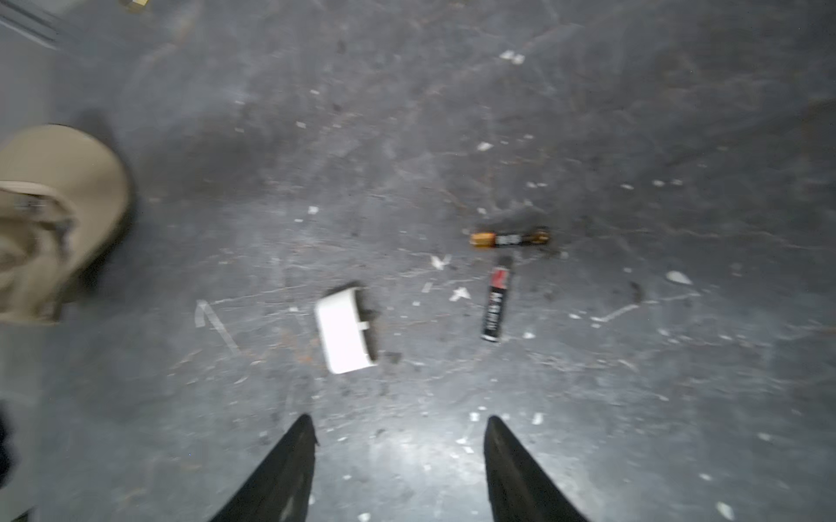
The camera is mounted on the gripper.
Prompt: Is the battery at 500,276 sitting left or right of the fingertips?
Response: right

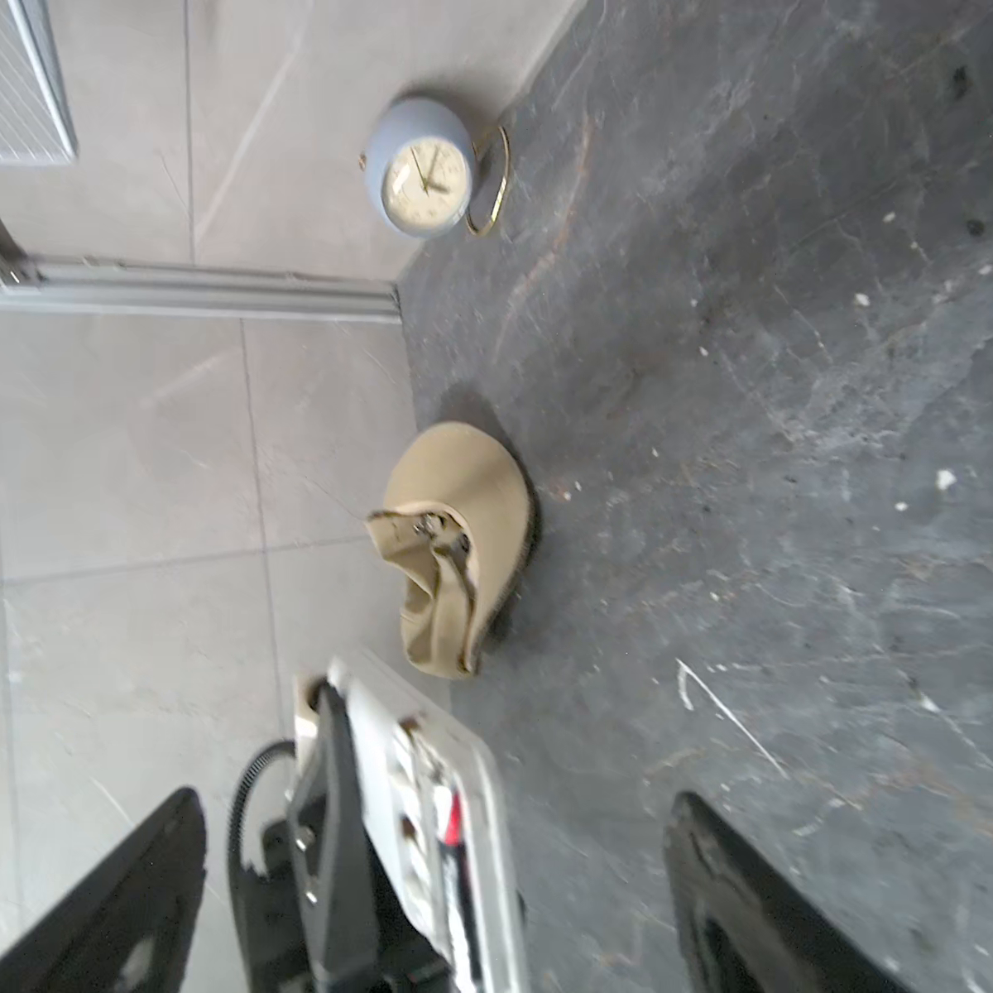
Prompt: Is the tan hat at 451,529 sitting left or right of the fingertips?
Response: right

